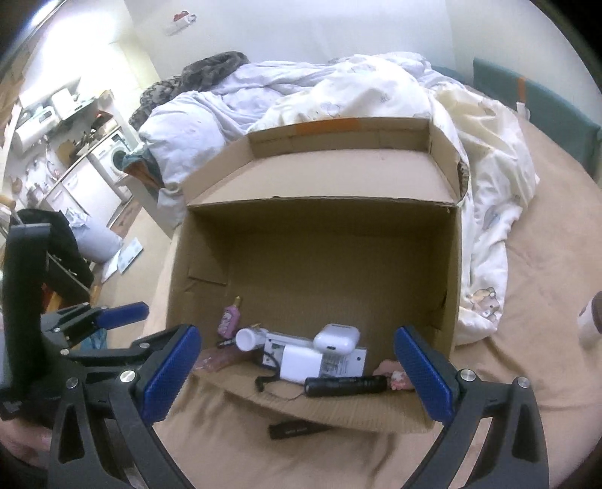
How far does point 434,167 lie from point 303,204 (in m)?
0.150

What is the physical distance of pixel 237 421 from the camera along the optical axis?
0.230m

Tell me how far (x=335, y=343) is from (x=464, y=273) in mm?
183

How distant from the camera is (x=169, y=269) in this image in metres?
0.432

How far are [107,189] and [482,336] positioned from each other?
3.070 m

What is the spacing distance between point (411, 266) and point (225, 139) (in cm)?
54.6

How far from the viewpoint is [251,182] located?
0.826 feet

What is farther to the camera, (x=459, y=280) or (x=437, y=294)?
(x=437, y=294)

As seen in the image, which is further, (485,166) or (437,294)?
(485,166)

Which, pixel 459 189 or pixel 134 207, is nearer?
pixel 459 189

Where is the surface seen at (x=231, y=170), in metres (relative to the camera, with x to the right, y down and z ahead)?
(-0.102, -0.135, 0.321)

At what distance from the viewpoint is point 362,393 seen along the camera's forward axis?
0.201m

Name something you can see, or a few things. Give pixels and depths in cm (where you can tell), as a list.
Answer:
- bed (545, 263)
- flashlight (345, 386): 19.9 cm
- cardboard box (319, 181): 21.4 cm

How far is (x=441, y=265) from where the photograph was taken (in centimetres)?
19.0

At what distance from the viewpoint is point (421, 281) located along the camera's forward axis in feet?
0.771

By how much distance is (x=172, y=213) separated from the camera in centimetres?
49.8

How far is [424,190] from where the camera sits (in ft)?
0.543

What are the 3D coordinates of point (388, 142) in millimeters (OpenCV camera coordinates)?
(126, -168, 281)
